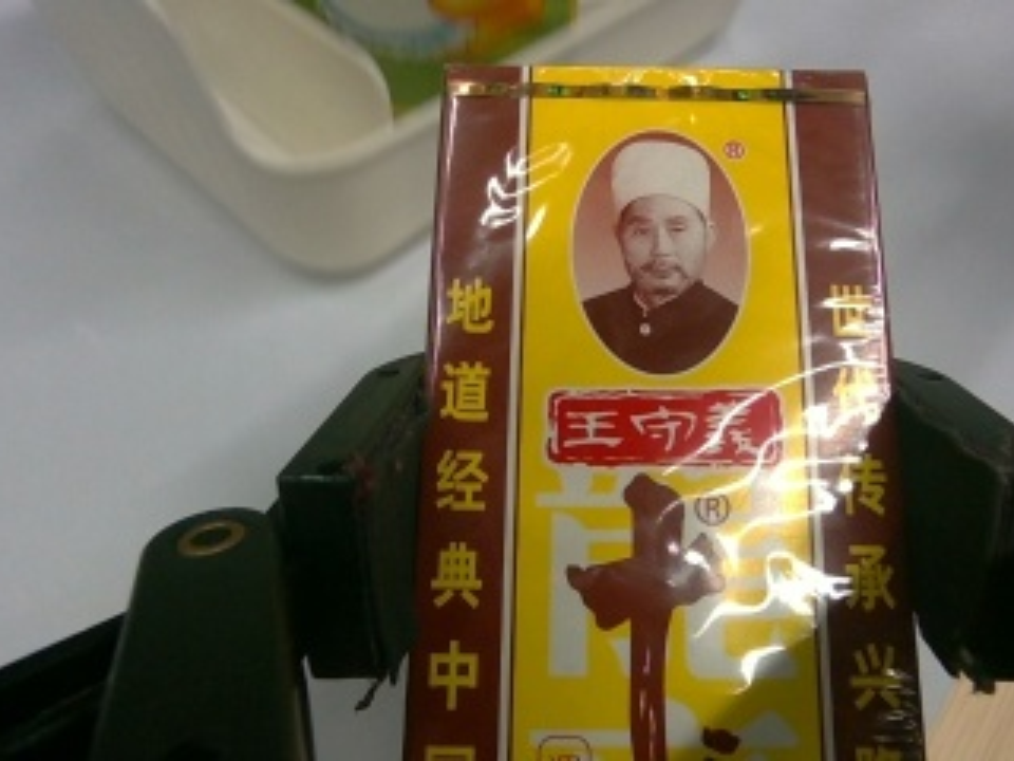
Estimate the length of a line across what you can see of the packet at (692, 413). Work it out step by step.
Actual size ≈ 5.1 cm
Edges: (435, 413), (888, 413)
Size in the image = 888 - 435 = 453 px
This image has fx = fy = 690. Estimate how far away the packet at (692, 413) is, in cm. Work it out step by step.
Depth = focal length × actual size / size in the image = 690 × 5.1 / 453 = 7.8 cm
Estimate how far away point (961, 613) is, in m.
0.065
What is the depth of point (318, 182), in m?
0.160
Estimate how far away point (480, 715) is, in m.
0.069
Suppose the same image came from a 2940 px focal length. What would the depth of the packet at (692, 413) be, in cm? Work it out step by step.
Depth = focal length × actual size / size in the image = 2940 × 5.1 / 453 = 33.1 cm
